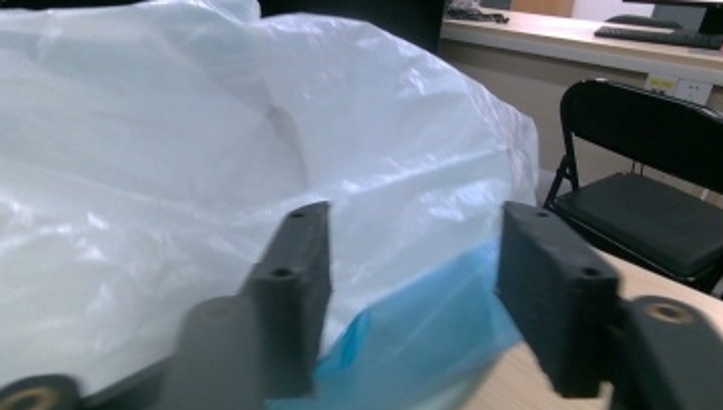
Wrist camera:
Q: What's the depth of the spot at <525, 256> in this frame? Report lengths in mm. Format: JSON
A: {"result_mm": 87}
Q: What's the depth of the spot at <667, 350> in this frame? Report lengths in mm. Format: JSON
A: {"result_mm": 56}
Q: What's the depth of the spot at <426, 332> in this frame? Report lengths in mm. Format: JSON
A: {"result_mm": 124}
Q: What's the depth of the spot at <67, 91> in this frame? Report lengths in mm. Format: JSON
A: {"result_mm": 154}
Q: What's the depth of the spot at <677, 69> in this frame? Report lengths in mm. Format: JSON
A: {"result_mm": 1247}
Q: What's the depth of the spot at <693, 41> in this frame? Report lengths in mm. Format: JSON
A: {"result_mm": 1343}
